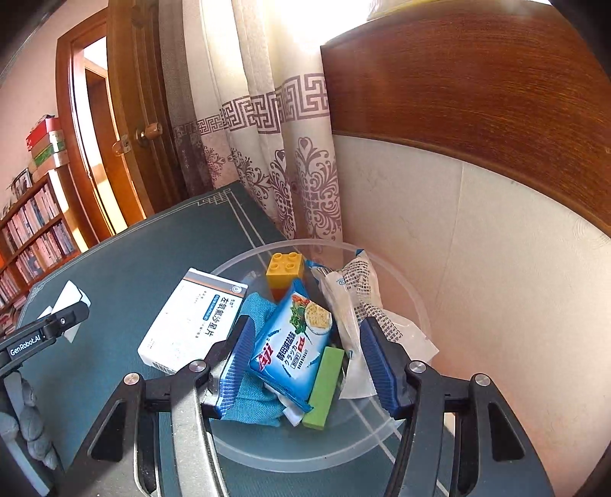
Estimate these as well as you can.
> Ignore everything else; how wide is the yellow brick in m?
0.035 m.
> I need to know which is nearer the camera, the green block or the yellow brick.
The green block.
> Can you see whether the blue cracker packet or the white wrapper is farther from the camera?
The white wrapper.
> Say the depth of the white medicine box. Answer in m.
0.171 m.
